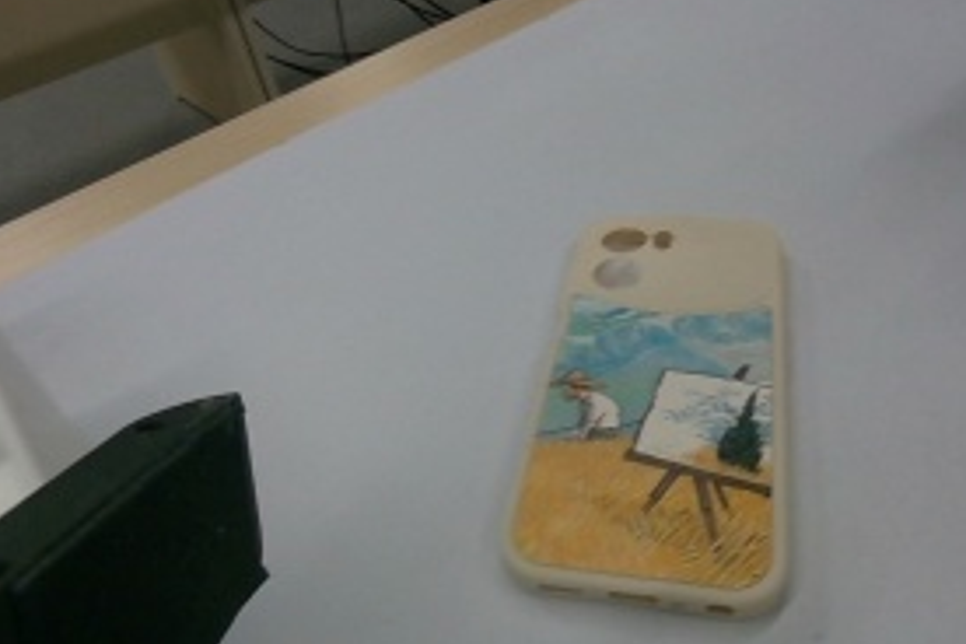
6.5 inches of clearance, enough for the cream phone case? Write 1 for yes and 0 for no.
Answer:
1
